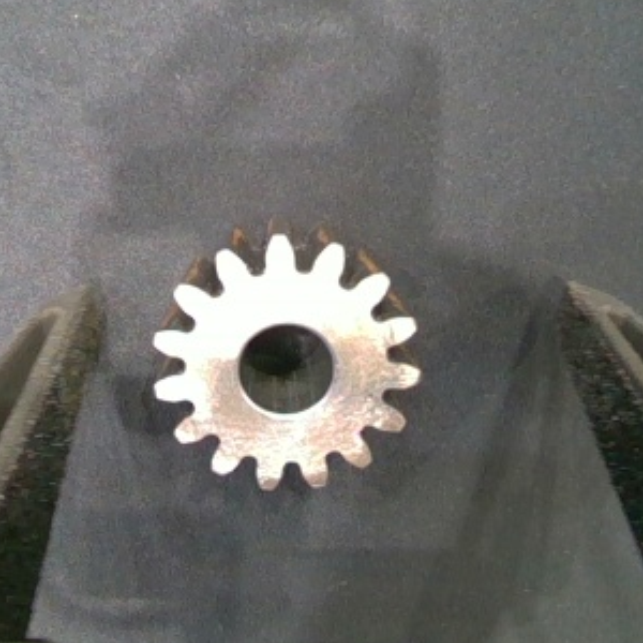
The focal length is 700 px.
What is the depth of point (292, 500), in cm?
14.3
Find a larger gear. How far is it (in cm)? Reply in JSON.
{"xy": [283, 313], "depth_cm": 10.4}
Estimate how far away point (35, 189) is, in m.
0.125
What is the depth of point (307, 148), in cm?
12.3
